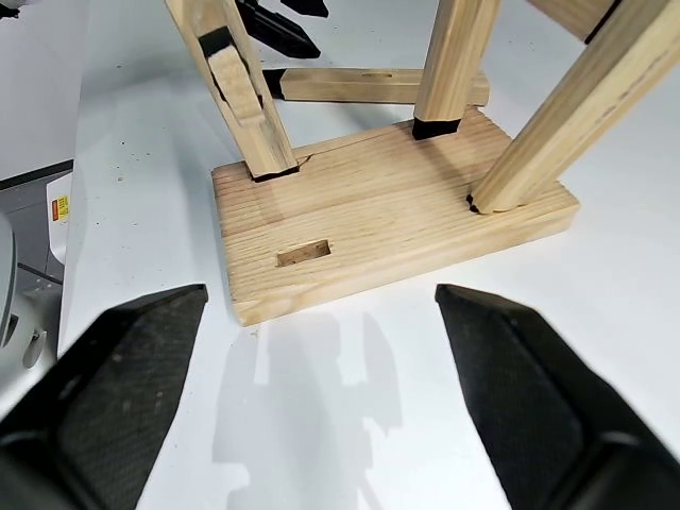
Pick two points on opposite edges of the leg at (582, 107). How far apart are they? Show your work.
True size ≈ 3.1 cm
Edges: (556, 87), (608, 128)
Apparent size = √((608 - 556)² + (128 - 87)²) = 66 px
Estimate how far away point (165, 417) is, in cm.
7.6
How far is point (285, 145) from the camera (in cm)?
23.2
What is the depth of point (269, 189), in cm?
24.1
